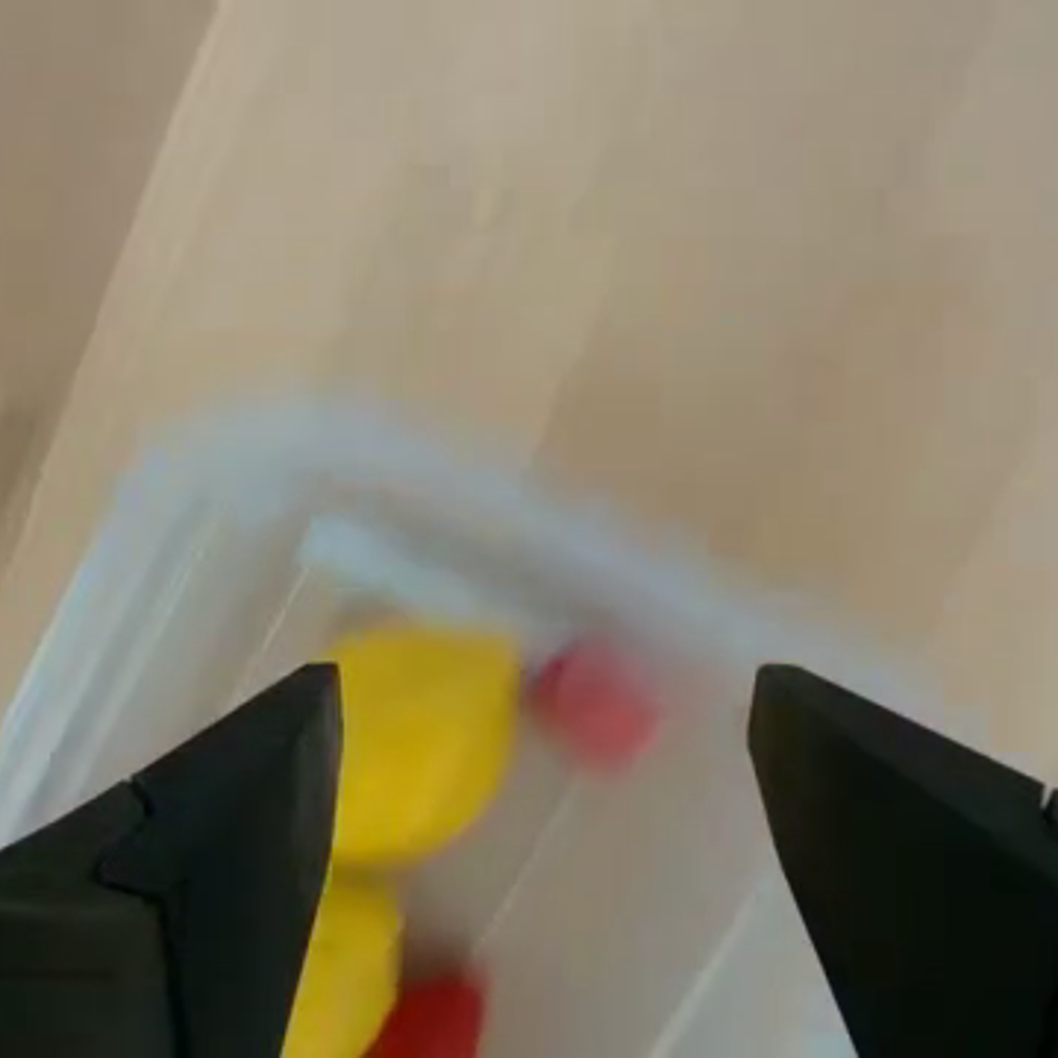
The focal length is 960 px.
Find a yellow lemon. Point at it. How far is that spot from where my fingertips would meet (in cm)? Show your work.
Where the fingertips would meet: at (523, 705), depth ~ 11.0 cm
Yellow lemon: at (430, 677), depth ~ 16.8 cm
Forward = object depth - fingertip depth = 16.8 - 11.0 = 5.8 cm
Right of the fingertips ~ -1.1 cm
Down from the fingertips ~ 0.5 cm
Straight-line distance = sqrt(forward**2 + right**2 + down**2) = sqrt(5.8**2 + (-1.1)**2 + 0.5**2) = 5.9 cm
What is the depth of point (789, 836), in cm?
9.5
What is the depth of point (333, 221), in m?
0.187
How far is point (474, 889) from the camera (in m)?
0.213
